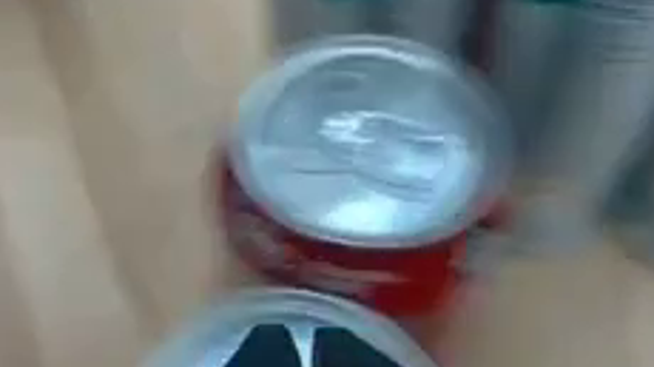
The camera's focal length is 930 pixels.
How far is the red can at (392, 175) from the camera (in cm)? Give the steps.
True size ≈ 5.7 cm
Endpoints: (234, 127), (501, 209)
Size in the image = √((501 − 234)² + (209 − 127)²) = 279 px
Distance = focal length × true size ÷ size in the image = 930 × 5.7 ÷ 279 = 19.0 cm
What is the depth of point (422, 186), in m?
0.188
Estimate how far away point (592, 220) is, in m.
0.301
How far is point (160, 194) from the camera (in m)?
0.505
